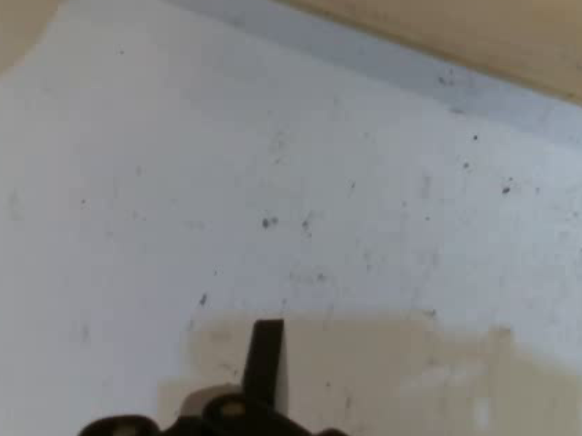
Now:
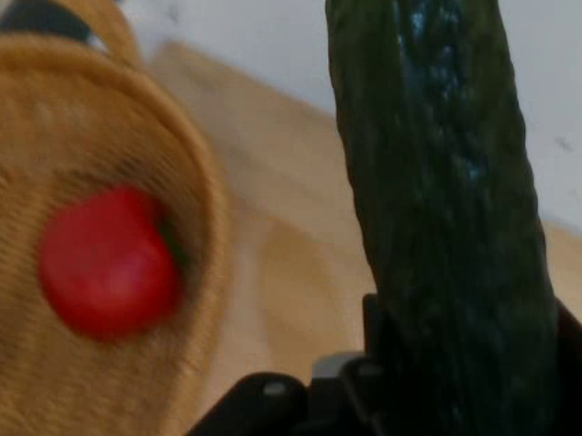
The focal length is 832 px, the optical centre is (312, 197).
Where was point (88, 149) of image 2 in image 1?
out of view
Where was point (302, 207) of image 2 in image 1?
out of view
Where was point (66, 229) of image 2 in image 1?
out of view
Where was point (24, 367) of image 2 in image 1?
out of view
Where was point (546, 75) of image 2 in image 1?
out of view
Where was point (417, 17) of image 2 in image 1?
out of view
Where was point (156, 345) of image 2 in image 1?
out of view
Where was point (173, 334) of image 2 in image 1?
out of view
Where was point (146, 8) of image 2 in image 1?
out of view
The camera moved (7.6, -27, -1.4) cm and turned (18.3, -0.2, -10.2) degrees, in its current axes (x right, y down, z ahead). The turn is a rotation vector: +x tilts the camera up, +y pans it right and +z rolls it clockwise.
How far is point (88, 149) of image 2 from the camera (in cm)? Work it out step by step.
Same point in image 1: out of view, so can't triangulate
Depth: about 47.8 cm
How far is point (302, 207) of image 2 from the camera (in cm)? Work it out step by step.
Same point in image 1: out of view, so can't triangulate
Depth: about 47.7 cm
